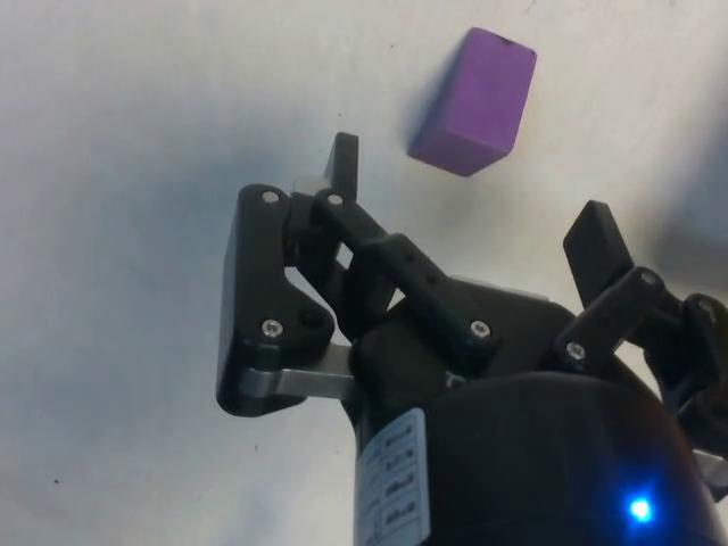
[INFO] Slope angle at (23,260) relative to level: 0 degrees
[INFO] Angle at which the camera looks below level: 53 degrees
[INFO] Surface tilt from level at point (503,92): 44 degrees
